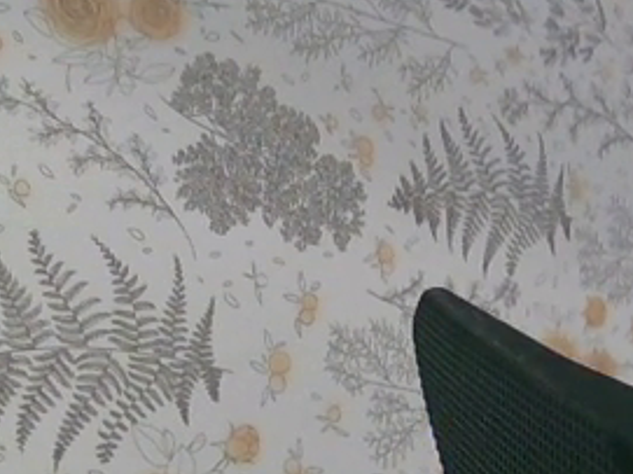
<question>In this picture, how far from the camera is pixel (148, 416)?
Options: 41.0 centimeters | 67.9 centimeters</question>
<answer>41.0 centimeters</answer>
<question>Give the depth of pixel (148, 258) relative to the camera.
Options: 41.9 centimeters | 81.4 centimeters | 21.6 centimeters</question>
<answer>41.9 centimeters</answer>
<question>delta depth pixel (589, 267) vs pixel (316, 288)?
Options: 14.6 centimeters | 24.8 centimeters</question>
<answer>14.6 centimeters</answer>
